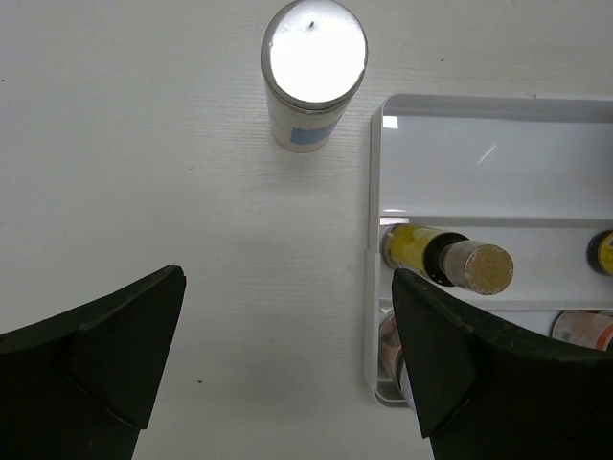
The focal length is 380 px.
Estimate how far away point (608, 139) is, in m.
0.355
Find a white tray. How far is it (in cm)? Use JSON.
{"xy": [510, 172], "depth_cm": 35.3}
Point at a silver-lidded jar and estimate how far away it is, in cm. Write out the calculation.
Location: (316, 48)
Edge pixels: (264, 76), (363, 76)
Span in pixels = 363 - 264 = 99 px
Real span ≈ 5.3 cm
Depth = focal length · real span / span in pixels = 380 · 5.3 / 99 = 20.3 cm
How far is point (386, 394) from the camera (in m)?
0.332
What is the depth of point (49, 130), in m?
0.336
